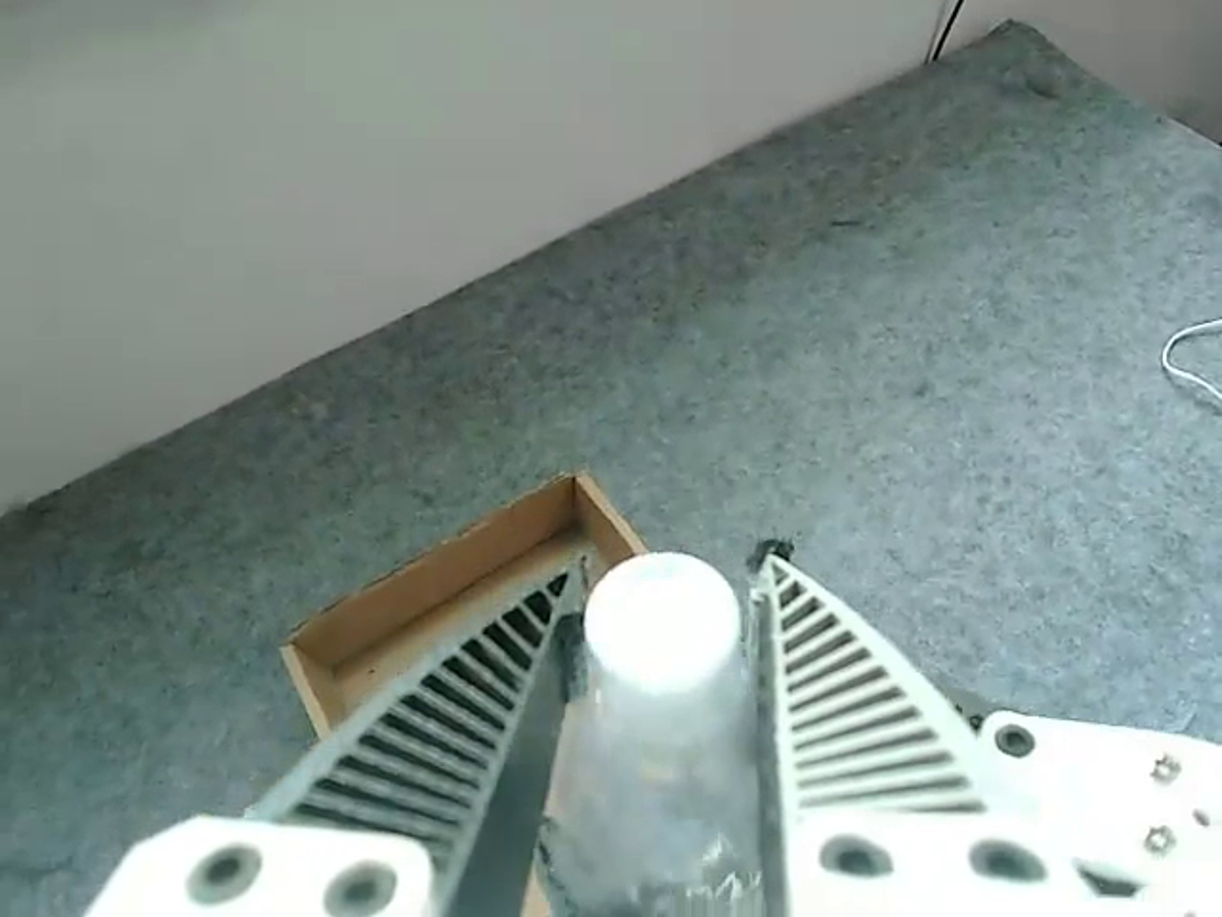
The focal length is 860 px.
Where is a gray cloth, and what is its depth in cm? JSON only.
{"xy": [867, 342], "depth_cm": 49.5}
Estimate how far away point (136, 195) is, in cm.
38.9
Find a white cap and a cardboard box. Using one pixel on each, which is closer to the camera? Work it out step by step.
White cap: pixel (663, 621), depth ~ 12.4 cm
Cardboard box: pixel (375, 631), depth ~ 40.5 cm
Depths: 12.4 < 40.5
Closer: white cap
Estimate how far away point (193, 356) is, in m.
0.464
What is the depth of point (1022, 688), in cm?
38.3
